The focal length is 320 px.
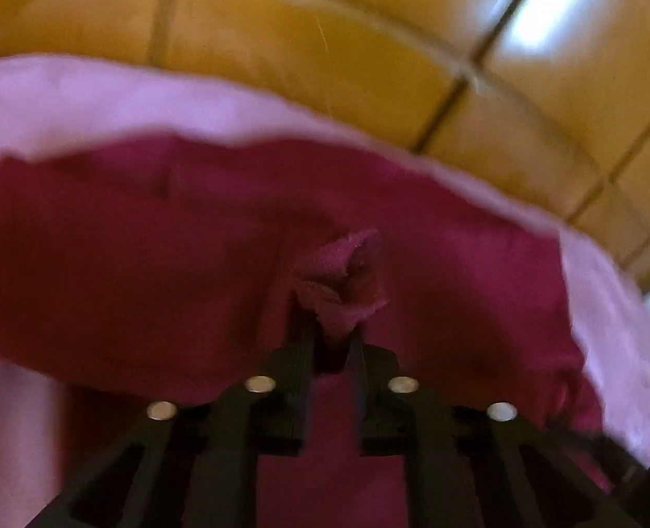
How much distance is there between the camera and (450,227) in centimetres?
27.8

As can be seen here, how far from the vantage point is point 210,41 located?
29.2 cm

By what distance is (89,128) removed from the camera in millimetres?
203

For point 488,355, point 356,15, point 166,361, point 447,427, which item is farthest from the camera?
point 356,15

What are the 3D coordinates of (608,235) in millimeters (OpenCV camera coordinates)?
(655, -52, 519)

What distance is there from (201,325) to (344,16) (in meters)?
0.34

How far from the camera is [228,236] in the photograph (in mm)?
200

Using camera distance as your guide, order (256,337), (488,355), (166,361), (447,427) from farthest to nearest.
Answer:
1. (488,355)
2. (256,337)
3. (166,361)
4. (447,427)

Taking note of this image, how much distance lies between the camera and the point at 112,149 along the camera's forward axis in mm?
204

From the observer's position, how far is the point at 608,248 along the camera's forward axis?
0.55 m

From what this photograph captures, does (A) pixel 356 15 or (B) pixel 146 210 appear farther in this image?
(A) pixel 356 15

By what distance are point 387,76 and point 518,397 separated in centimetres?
36.8

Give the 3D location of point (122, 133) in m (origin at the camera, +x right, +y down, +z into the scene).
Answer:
(-0.175, -0.108, 0.216)

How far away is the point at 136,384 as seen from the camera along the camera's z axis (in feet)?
0.42

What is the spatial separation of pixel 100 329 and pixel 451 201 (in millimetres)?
325

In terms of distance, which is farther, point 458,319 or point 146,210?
point 458,319

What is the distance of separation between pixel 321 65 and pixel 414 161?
18.4 cm

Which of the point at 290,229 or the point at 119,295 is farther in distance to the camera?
the point at 290,229

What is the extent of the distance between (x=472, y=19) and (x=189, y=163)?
0.34m

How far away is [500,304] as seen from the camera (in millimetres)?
256

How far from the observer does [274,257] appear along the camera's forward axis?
206 mm

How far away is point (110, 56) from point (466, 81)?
0.47 m

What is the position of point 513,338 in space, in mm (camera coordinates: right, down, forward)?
(168, 69, 245)
